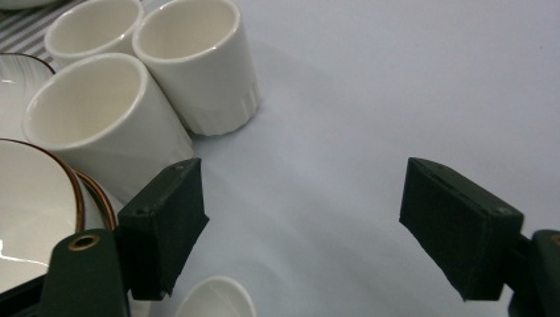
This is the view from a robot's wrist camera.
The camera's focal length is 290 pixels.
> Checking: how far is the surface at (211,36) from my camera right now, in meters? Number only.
0.193
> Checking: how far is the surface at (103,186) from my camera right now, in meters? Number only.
0.157
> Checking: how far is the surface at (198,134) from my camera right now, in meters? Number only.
0.200
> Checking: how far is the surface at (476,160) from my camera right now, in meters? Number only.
0.167
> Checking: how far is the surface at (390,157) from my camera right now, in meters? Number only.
0.177
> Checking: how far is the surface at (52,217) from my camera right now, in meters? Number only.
0.132
